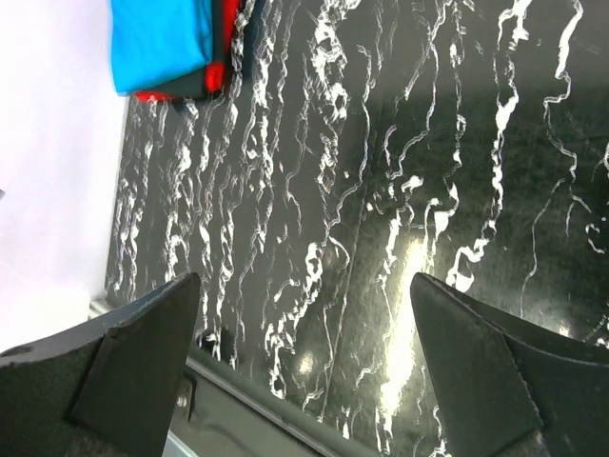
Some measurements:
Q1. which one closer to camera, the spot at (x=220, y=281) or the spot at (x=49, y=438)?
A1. the spot at (x=49, y=438)

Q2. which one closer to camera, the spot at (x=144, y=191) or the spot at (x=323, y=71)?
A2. the spot at (x=323, y=71)

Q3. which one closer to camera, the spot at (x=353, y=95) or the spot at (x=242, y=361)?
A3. the spot at (x=353, y=95)

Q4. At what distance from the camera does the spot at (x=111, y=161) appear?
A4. 789 millimeters

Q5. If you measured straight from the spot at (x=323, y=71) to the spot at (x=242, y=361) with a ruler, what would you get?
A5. 399 millimeters

